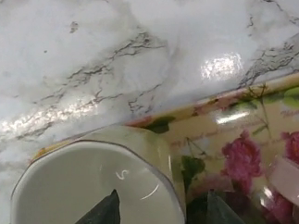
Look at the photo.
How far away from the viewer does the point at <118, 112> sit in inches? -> The depth is 11 inches.
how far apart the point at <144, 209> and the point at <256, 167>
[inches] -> That's roughly 5 inches.
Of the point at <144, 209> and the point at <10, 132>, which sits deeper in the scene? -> Looks like the point at <10, 132>.
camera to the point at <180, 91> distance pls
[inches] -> Roughly 11 inches from the viewpoint.
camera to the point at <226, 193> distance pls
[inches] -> Somewhere near 11 inches.
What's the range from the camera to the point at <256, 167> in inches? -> I'd estimate 11 inches.
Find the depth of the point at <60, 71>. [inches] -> Approximately 11 inches.
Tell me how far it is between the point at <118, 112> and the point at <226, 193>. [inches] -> Approximately 4 inches.
